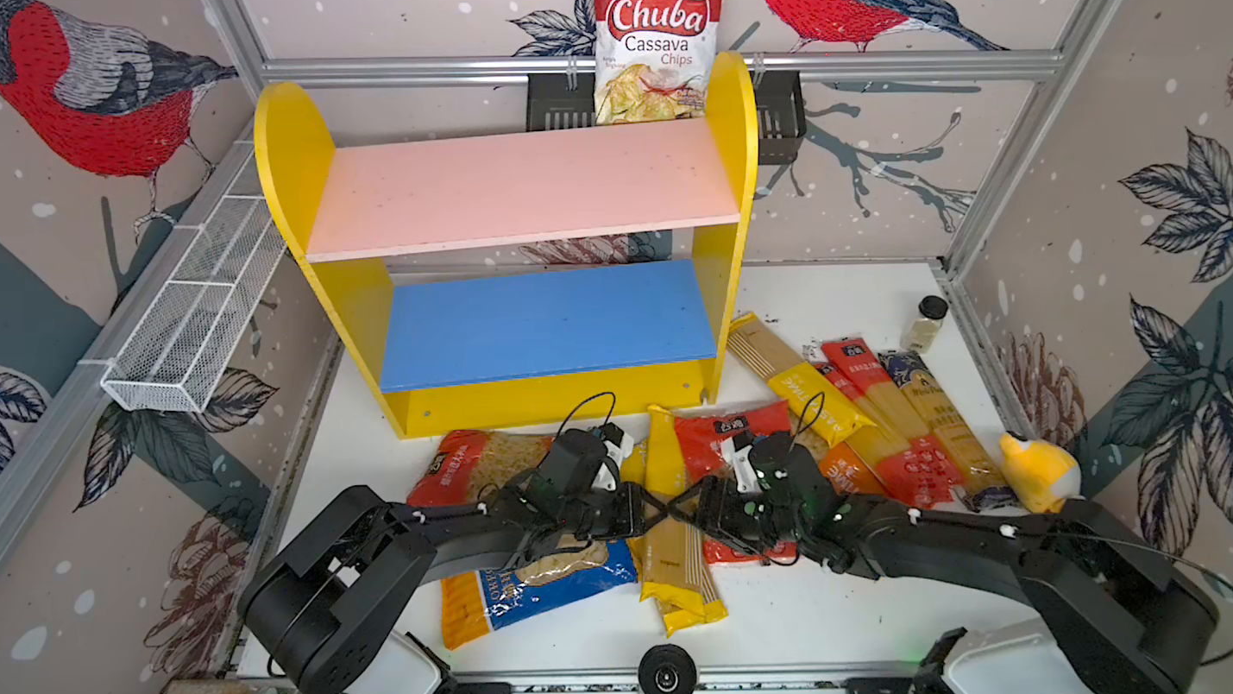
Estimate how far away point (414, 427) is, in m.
1.00
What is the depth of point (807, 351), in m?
1.10
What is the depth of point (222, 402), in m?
0.88
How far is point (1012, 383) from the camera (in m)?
1.10
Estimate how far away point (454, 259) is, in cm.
127.4
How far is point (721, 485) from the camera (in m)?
0.78
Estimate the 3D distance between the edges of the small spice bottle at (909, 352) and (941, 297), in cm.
10.5
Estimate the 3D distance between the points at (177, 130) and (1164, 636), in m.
1.12
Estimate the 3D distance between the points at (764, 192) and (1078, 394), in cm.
59.4
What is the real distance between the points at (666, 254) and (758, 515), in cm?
63.8
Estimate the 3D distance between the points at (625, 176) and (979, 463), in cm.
66.7
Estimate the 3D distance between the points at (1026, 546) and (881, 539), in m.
0.14
